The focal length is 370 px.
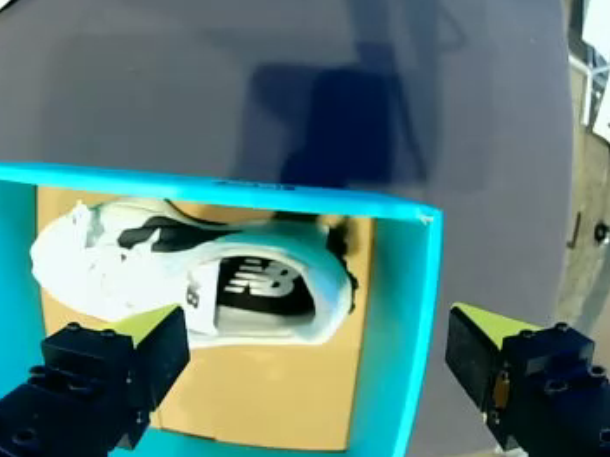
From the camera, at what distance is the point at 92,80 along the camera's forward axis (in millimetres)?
311

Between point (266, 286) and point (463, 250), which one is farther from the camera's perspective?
point (463, 250)

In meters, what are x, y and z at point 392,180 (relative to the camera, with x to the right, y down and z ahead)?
(0.081, -0.043, 0.333)

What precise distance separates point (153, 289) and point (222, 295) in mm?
57

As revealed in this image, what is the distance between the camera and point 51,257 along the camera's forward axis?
0.262 m

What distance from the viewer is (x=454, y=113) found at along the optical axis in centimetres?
32.5

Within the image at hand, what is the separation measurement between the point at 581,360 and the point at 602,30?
5.196 feet

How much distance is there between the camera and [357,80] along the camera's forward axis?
1.045 feet

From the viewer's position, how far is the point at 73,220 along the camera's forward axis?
257 mm

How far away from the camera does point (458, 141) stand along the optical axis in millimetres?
329

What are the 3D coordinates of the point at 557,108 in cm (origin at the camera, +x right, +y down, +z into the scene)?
(28.6, -12.6, 32.7)

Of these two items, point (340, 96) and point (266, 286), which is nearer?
point (266, 286)

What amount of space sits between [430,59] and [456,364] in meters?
0.308

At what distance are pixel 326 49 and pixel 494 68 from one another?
0.180 metres

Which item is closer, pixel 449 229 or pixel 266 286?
pixel 266 286

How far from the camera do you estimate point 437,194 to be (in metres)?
0.336

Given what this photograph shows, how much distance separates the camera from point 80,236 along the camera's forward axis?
0.255 meters

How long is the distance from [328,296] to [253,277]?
90 millimetres

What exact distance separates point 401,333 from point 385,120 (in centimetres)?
19.3

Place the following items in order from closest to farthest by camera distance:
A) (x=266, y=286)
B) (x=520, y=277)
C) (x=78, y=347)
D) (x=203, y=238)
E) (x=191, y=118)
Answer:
(x=78, y=347) → (x=203, y=238) → (x=266, y=286) → (x=191, y=118) → (x=520, y=277)

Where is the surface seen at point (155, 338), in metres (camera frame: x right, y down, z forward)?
(-0.040, 0.031, 0.091)

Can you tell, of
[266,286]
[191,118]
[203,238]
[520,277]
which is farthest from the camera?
[520,277]

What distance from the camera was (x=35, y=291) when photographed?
0.329m
